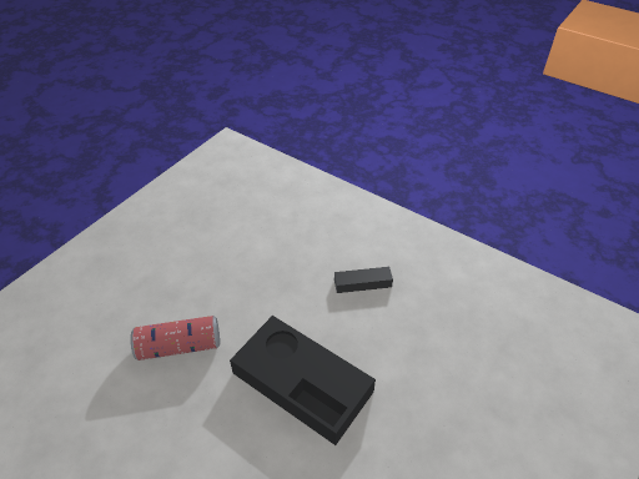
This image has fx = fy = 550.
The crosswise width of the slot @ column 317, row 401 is 36 mm.
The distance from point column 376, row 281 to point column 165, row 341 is 369 mm.
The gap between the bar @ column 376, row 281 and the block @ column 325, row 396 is 124 mm.
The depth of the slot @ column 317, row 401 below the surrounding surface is 38 mm.
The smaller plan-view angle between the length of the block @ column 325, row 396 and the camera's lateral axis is 36°.
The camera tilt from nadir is 43°.
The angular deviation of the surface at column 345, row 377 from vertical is 90°.
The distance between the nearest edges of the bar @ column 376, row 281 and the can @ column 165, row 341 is 214 mm.
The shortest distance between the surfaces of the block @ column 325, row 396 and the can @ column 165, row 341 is 42 mm.
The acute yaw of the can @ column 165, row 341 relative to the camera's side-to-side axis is 10°.
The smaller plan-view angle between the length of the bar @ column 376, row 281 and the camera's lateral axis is 8°.
